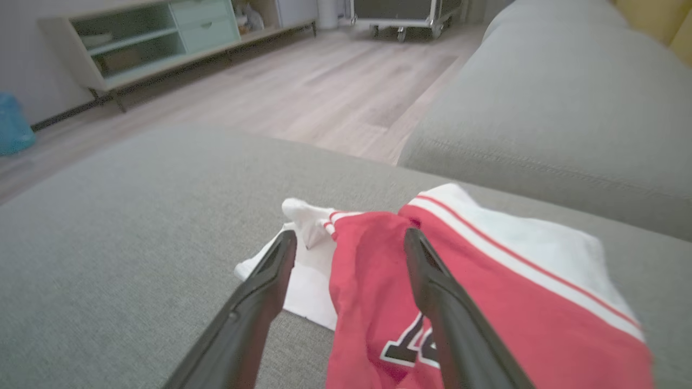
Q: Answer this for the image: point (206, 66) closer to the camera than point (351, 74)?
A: No
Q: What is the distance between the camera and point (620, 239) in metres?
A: Depth: 0.22 m.
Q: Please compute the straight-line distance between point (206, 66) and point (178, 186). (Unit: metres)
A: 2.32 m or so.
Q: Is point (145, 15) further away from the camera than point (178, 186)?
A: Yes
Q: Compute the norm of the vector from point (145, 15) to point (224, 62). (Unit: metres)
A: My estimate is 0.60 m.
